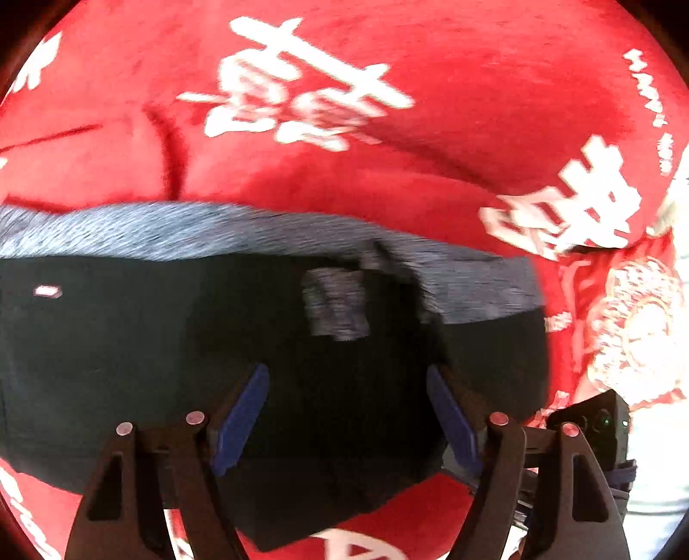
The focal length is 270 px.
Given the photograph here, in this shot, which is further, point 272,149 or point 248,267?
point 272,149

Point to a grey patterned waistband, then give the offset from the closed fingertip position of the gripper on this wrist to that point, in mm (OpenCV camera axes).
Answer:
[169, 233], offset (-104, -70, -3)

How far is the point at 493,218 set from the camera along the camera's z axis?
1.002 feet

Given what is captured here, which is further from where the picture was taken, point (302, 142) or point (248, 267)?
point (302, 142)

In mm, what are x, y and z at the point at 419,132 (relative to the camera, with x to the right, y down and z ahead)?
(63, -139, 194)

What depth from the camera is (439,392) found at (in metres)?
0.101

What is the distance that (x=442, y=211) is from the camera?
9.34 inches

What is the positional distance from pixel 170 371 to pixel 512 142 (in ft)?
1.066

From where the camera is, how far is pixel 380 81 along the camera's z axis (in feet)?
0.485

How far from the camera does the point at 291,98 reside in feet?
0.544

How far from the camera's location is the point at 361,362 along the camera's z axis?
151 mm

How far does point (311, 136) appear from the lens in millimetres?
223

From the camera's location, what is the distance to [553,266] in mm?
395

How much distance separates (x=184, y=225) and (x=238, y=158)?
97mm

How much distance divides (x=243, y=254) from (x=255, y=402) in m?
0.085

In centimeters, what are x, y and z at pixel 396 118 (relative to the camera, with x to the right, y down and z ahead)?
(4.0, -14.2, 18.1)

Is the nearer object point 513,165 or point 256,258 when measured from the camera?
point 256,258

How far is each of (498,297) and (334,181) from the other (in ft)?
0.561
